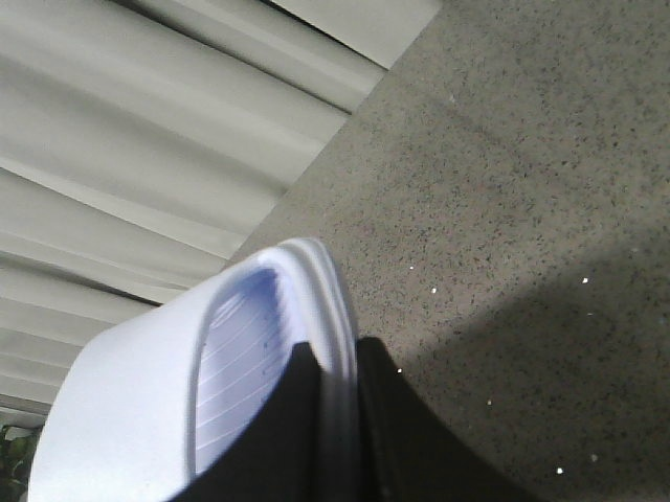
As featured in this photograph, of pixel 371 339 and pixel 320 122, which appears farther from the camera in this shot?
pixel 320 122

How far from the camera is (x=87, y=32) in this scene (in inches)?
21.67

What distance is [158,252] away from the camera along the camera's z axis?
33.07 inches

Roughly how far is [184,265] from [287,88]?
0.40m

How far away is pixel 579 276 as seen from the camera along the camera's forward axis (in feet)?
0.87

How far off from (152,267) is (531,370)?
712 millimetres

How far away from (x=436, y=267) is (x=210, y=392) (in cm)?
22.8

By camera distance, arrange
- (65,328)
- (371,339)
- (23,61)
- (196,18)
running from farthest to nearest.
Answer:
(65,328), (23,61), (196,18), (371,339)

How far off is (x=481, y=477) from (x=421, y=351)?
0.29 meters

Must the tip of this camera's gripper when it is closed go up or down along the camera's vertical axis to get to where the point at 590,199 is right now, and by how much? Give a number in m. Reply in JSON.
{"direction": "up", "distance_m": 0.054}

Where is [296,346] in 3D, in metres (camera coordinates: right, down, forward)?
(-0.009, 0.023, 0.110)

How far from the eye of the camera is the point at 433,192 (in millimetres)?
408

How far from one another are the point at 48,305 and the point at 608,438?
98.5 centimetres

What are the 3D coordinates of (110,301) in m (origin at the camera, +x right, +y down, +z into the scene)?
(-0.438, 0.118, 0.988)

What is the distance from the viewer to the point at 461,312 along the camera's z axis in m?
0.33

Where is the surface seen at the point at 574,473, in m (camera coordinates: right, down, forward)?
(0.106, 0.105, 0.232)

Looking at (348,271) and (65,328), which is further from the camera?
(65,328)

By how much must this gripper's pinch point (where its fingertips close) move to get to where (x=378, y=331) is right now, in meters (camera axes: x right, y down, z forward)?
(0.031, 0.041, 0.290)

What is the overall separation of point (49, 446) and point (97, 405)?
2.2 cm

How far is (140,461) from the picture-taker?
0.13 metres

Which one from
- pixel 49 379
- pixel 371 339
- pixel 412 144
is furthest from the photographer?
pixel 49 379

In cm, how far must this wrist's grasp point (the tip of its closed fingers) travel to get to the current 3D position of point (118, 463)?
6.9

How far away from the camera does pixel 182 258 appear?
0.86 meters

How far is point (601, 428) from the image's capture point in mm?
229

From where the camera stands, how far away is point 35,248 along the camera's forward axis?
33.06 inches

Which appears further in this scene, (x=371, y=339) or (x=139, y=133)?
(x=139, y=133)

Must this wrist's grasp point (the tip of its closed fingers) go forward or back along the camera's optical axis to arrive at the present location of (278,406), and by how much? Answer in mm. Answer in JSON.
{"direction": "back", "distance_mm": 32}
